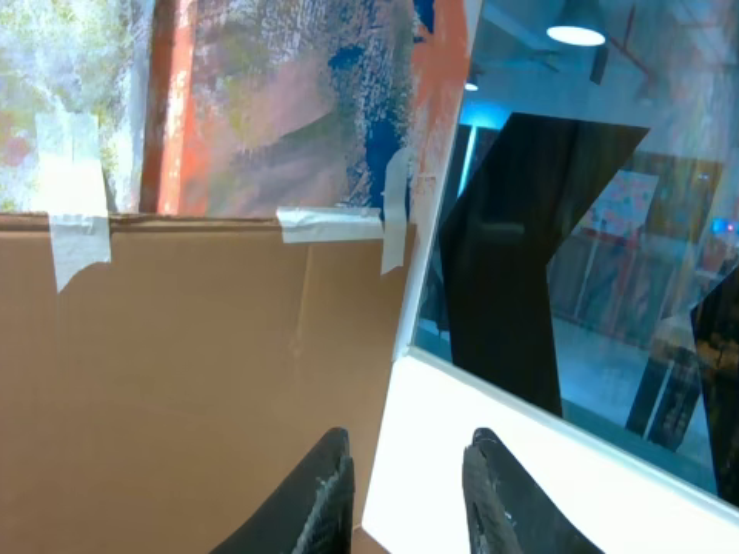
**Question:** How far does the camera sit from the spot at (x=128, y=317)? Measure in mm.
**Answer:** 538 mm

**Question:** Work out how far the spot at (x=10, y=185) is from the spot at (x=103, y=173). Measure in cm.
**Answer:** 7.3 cm

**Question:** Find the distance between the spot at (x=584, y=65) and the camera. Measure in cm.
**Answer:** 66.0 cm

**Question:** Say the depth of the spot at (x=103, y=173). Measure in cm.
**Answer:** 48.7 cm

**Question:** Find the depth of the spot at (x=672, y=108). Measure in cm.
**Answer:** 58.7 cm

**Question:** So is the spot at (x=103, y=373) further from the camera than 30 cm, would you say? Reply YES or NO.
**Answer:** YES

